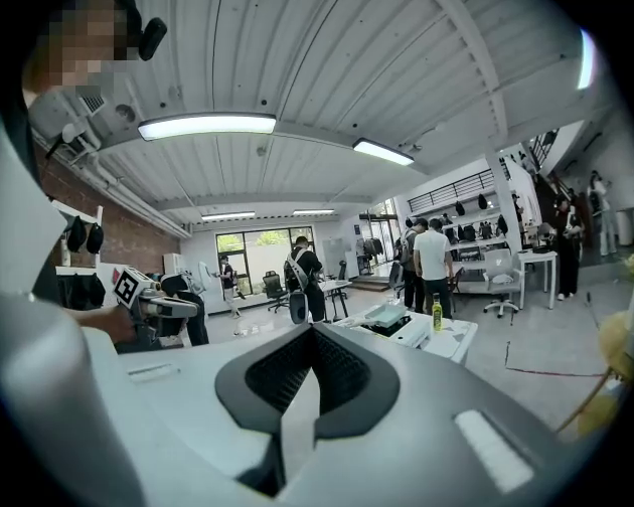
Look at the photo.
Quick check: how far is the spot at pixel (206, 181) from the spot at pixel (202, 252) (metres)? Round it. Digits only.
2.8
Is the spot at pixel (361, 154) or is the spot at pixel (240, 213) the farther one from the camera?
spot at pixel (240, 213)
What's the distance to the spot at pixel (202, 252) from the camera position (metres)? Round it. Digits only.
4.1
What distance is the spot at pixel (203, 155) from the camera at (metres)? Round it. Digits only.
1.6
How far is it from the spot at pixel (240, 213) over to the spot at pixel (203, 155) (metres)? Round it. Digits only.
1.6
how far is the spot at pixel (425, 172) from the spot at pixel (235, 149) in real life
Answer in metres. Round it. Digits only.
3.7
